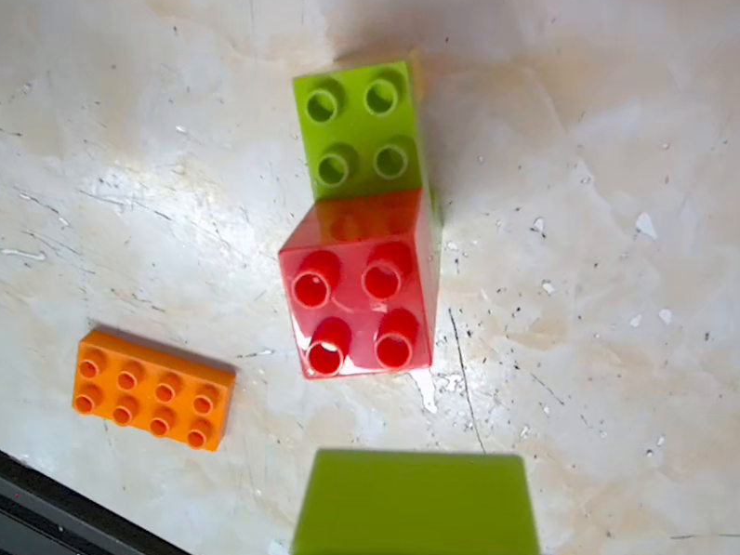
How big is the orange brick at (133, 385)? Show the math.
Real size ≈ 6.3 cm
Edges: (76, 367), (225, 415)
Size in pixels = √((225 - 76)² + (415 - 367)²) = 157 px
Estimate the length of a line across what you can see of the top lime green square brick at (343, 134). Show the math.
Real size ≈ 3.2 cm
Edges: (303, 141), (416, 122)
Size in pixels = √((416 - 303)² + (141 - 122)²) = 115 px
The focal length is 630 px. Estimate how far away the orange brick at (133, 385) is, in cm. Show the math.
Depth = focal length × real size / size in pixels = 630 × 6.3 / 157 = 25.3 cm
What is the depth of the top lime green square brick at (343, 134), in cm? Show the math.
Depth = focal length × real size / size in pixels = 630 × 3.2 / 115 = 17.5 cm
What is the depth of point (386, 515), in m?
0.086
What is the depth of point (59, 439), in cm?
28.2
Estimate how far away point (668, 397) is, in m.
0.251
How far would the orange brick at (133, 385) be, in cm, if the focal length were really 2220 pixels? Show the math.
Depth = focal length × real size / size in pixels = 2220 × 6.3 / 157 = 89.1 cm
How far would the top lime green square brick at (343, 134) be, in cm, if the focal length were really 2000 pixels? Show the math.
Depth = focal length × real size / size in pixels = 2000 × 3.2 / 115 = 55.7 cm
